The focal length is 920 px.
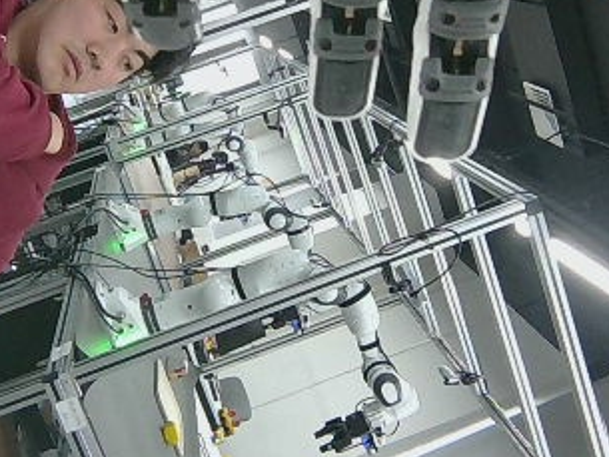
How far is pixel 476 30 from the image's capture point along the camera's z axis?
19.6 cm

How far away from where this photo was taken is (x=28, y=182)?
1335 millimetres

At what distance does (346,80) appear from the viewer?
0.228 m

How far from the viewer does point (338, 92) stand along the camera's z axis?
0.233m

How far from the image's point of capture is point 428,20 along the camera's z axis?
0.199 m

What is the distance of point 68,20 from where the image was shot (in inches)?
50.05
